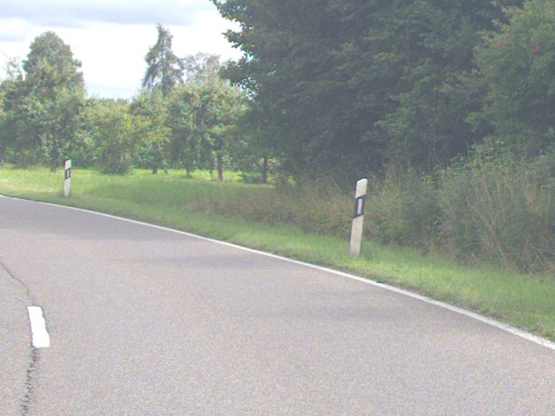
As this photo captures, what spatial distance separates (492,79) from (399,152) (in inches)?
221

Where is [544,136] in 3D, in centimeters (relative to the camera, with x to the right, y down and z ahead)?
(380, -100, 3271)

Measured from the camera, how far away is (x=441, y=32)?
120 ft

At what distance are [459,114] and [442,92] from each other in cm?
82

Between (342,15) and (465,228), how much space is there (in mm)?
12535

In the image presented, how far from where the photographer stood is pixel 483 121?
3347 cm

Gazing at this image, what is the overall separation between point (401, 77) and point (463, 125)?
2.47 meters

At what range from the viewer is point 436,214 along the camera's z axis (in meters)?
31.6

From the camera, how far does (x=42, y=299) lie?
2236 cm

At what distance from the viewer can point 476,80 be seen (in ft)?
121

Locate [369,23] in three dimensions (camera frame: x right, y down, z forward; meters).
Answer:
(1.80, -3.59, 45.24)

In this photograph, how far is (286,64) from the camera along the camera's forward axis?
46435 millimetres

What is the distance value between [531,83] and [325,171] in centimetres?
1445

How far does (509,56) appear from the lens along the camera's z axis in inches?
1292

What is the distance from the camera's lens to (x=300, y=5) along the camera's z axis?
4576cm

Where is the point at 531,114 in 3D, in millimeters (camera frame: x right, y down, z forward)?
(3668, -1344, 33169)

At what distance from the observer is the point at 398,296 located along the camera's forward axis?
72.9 feet
